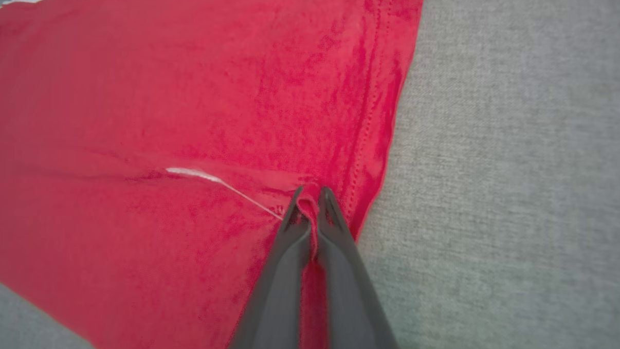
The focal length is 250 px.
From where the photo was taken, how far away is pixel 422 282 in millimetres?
90

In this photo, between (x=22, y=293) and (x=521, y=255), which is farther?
(x=22, y=293)

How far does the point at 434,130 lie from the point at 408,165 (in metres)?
0.018

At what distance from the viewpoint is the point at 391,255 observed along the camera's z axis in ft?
0.310

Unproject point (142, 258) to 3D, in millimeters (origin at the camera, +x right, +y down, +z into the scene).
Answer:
(-77, 39, 114)

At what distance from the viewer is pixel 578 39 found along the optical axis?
104mm

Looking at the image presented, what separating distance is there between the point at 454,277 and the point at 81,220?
0.575ft

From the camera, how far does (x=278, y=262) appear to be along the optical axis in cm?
6.8

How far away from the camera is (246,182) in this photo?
11.1 cm

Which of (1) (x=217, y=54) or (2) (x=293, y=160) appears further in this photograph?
(1) (x=217, y=54)

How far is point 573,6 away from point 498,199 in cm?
10.3

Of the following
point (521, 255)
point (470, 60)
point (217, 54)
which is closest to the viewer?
point (521, 255)

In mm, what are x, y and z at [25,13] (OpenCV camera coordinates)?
(-274, -156, 215)

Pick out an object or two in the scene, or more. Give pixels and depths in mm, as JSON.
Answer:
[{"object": "garment", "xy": [180, 104], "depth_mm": 133}]

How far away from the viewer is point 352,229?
9.8 centimetres

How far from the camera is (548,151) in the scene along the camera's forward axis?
9.3 cm

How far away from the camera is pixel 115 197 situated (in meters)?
0.127
